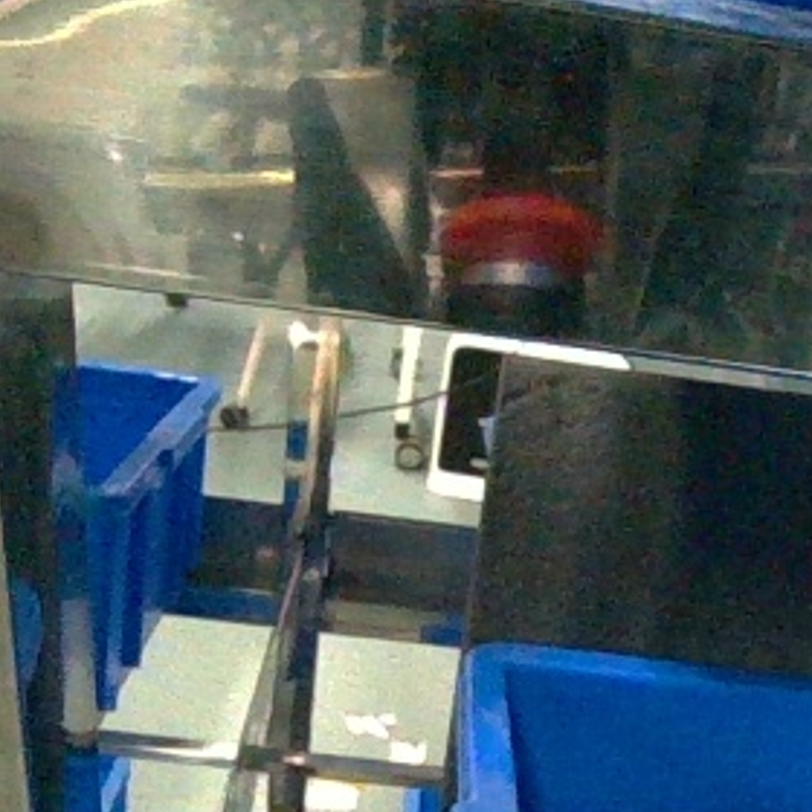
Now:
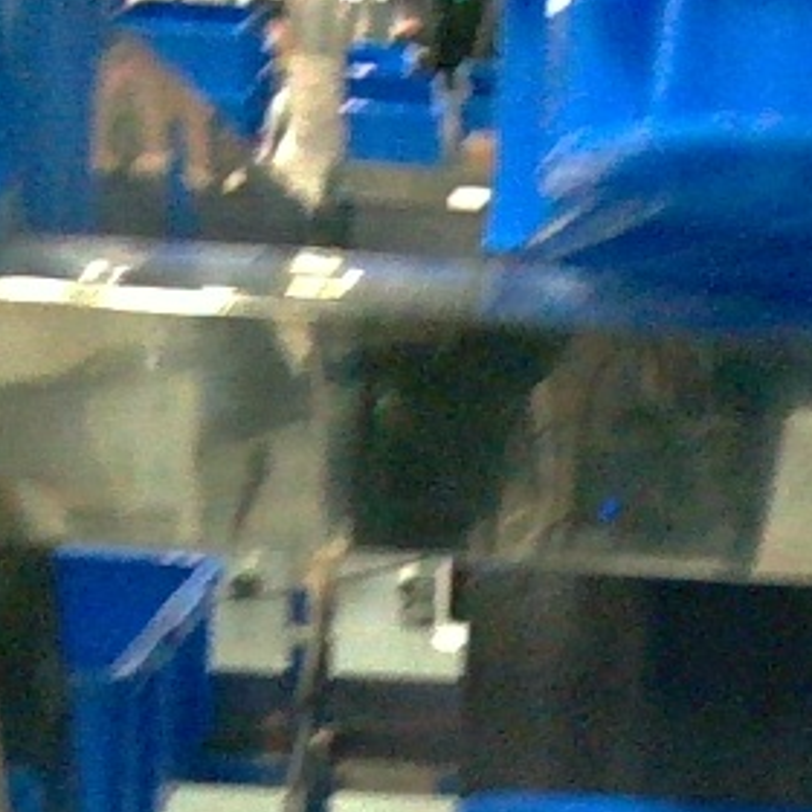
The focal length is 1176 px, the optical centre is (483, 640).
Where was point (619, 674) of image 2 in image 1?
[652, 525]
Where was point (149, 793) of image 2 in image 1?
[136, 619]
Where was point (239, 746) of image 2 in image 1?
[225, 579]
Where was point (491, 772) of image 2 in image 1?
[506, 619]
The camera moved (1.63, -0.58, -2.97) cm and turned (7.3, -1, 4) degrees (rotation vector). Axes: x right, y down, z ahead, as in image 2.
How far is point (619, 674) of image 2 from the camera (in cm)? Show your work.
Match in image 1: (652, 525)
Lens distortion: small
Without the rotation = (652, 525) rotated by (-7.3, 1, -4) degrees = (669, 663)
Parallax in x = 669 − 619 = 50 px
Pixels from centre = 669 − 483 = 186 px
Depth = (focal length × move right − pixels from centre × move ahead) / parallax = (1176 × 1.63 − 186 × (-2.97)) / 50 = (1916.88 − (-552.42)) / 50 = 2469.3 / 50 = 49.4 cm
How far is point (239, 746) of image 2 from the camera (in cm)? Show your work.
Match in image 1: (225, 579)
Lens distortion: small
Without the rotation = (225, 579) rotated by (-7.3, 1, -4) degrees = (247, 746)
Parallax in x = 247 − 239 = 8 px, too small to triangulate
Depth ≈ 98.8 cm
